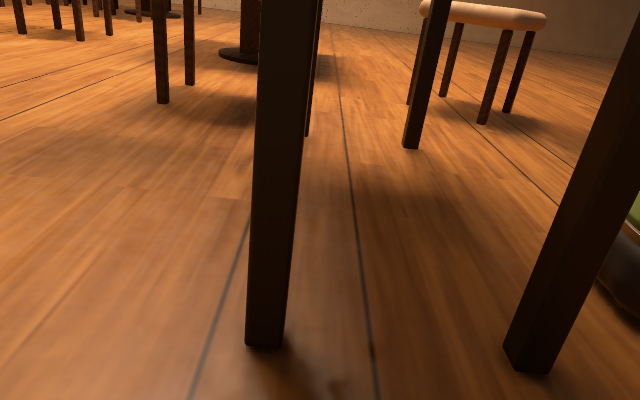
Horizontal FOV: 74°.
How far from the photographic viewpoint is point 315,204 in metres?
1.128

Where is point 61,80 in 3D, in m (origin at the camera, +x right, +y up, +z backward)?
(-1.201, 0.555, -1.967)

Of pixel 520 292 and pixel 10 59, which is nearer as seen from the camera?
pixel 520 292

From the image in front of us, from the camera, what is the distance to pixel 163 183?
3.725 ft

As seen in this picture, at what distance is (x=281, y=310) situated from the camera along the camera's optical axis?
0.624 m

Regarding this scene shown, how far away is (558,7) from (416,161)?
7963 millimetres

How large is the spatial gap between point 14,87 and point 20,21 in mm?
1555

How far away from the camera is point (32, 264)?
0.777m

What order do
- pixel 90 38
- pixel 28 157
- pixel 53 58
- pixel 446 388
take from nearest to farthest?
pixel 446 388 < pixel 28 157 < pixel 53 58 < pixel 90 38

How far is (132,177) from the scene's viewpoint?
1146mm

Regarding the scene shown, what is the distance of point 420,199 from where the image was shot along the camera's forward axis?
1.236m

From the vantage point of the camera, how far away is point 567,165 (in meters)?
1.697

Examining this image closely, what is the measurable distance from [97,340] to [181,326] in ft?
0.396

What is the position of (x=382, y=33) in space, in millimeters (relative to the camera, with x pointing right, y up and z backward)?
(1046, 2786, -7086)

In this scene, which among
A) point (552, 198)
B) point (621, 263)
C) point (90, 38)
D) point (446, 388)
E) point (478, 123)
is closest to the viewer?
point (446, 388)

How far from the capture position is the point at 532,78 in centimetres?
404.6

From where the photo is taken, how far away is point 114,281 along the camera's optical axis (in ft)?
2.498

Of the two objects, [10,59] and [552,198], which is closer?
[552,198]

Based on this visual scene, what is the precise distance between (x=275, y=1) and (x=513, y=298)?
0.726 meters

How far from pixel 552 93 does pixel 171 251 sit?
3414mm

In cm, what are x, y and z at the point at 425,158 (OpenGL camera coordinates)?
(39.1, 15.4, -157.1)

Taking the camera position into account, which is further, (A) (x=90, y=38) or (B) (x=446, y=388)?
(A) (x=90, y=38)

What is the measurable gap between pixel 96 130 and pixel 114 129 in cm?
5.6
